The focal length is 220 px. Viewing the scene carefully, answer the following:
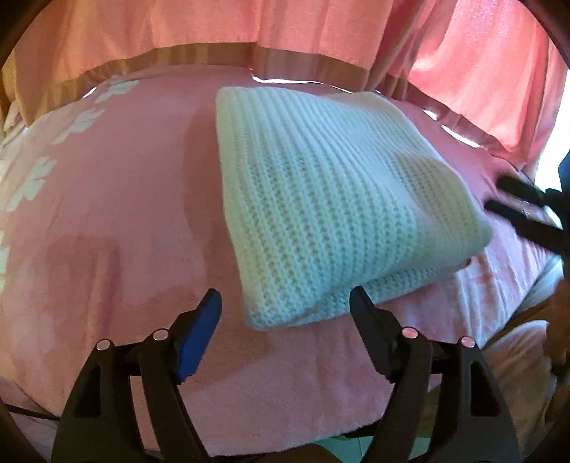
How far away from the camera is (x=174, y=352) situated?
0.063 m

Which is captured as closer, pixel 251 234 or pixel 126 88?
pixel 251 234

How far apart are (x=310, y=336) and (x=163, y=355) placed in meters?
0.109

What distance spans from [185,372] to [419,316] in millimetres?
191

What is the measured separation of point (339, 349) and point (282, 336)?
0.143 feet

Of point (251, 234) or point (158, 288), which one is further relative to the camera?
point (158, 288)

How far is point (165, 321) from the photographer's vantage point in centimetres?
12.9

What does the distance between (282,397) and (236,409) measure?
0.104ft

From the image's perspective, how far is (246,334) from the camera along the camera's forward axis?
0.449 ft

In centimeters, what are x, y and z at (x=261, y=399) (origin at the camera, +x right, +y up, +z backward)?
(-1.5, -10.9, -11.3)

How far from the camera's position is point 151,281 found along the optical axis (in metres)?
0.142

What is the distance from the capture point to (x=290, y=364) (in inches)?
5.14

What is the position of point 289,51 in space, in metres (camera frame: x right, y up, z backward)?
(0.009, 0.373, -0.339)

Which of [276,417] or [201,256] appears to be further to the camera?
[201,256]

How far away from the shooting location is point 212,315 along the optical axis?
0.305 ft

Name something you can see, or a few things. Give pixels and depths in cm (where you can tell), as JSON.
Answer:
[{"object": "pale mint knitted garment", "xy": [320, 199]}, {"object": "pink bed cover", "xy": [118, 221], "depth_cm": 16.3}]

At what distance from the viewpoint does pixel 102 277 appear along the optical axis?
131 millimetres

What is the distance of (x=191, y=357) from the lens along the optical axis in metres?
0.068
